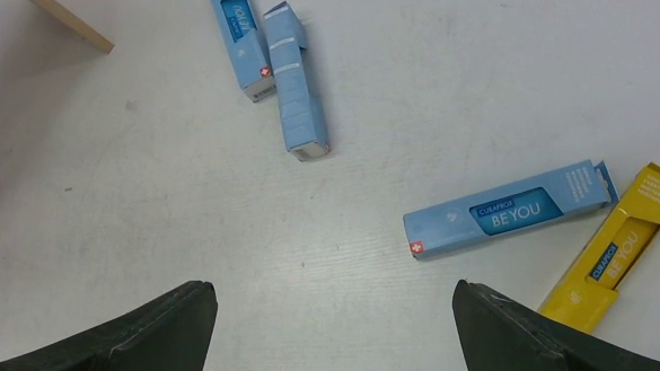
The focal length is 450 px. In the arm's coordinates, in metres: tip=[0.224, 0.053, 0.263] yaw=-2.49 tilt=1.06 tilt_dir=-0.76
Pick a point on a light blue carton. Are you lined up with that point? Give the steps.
Light blue carton: at (300, 111)
Going straight down, the gripper lands at: (411, 295)
Error right in the image ~ -0.098 m
Error up in the image ~ 0.174 m
Image right, in the arm's axes = (cos(yaw), sin(yaw)) = (cos(-2.49), sin(-2.49)) = (-0.795, -0.606)
Image up, in the arm's axes = (-sin(yaw), cos(yaw)) = (0.606, -0.795)
Move = error right * image right + error up * image up = -0.098 * (-0.795, -0.606) + 0.174 * (0.606, -0.795) = (0.183, -0.079) m
Target = tip + move = (0.224, 0.053) + (0.183, -0.079) = (0.407, -0.026) m
Distance to move = sqrt(0.183**2 + (-0.079)**2) = 0.199 m
Lined up (within 0.02 m)? 0.199 >= 0.02, so no
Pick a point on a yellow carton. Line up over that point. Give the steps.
Yellow carton: at (657, 195)
Going straight down, the gripper lands at: (411, 295)
Error right in the image ~ 0.191 m
Error up in the image ~ 0.073 m
Image right, in the arm's axes = (cos(yaw), sin(yaw)) = (cos(-2.49), sin(-2.49)) = (-0.795, -0.606)
Image up, in the arm's axes = (-sin(yaw), cos(yaw)) = (0.606, -0.795)
Move = error right * image right + error up * image up = 0.191 * (-0.795, -0.606) + 0.073 * (0.606, -0.795) = (-0.108, -0.174) m
Target = tip + move = (0.224, 0.053) + (-0.108, -0.174) = (0.116, -0.121) m
Distance to move = sqrt((-0.108)**2 + (-0.174)**2) = 0.205 m
Lined up before the move (within 0.02 m)? 0.205 >= 0.02, so no
